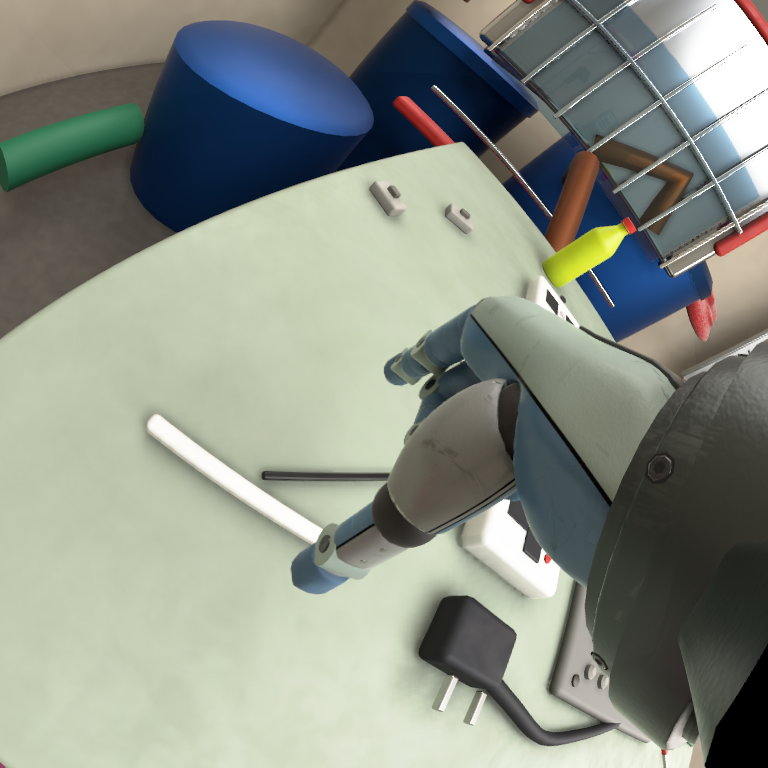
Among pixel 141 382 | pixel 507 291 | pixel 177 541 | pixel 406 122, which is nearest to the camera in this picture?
pixel 177 541

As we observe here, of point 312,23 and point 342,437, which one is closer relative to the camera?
point 342,437

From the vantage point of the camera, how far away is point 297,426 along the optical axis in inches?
10.96

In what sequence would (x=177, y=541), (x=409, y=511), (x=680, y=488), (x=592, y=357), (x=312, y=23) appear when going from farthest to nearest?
(x=312, y=23) → (x=177, y=541) → (x=409, y=511) → (x=592, y=357) → (x=680, y=488)

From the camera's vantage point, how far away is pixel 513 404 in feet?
0.246

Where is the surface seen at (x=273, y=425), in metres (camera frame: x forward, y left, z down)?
(0.267, 0.076, 0.029)

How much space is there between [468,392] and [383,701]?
26.8 centimetres

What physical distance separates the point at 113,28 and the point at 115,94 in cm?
33.8

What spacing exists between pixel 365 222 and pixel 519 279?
0.346 metres

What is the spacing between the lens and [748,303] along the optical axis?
1.795 meters

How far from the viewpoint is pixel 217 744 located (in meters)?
0.149

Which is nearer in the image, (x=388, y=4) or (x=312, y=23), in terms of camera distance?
(x=388, y=4)

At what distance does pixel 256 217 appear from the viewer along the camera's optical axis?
330 mm

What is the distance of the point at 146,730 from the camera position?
0.428 feet

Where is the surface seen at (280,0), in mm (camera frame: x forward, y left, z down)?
(1455, 591, -2189)

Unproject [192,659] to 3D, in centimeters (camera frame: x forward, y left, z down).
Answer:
(16.9, 10.9, 15.6)

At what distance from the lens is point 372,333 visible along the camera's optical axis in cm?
36.5

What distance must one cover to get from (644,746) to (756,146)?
151.8 centimetres

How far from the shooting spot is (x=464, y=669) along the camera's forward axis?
0.238 metres

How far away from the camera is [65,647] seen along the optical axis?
0.127 m

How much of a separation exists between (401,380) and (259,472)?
0.128 metres

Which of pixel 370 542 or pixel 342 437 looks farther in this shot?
pixel 342 437

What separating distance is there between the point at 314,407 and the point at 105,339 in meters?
0.158
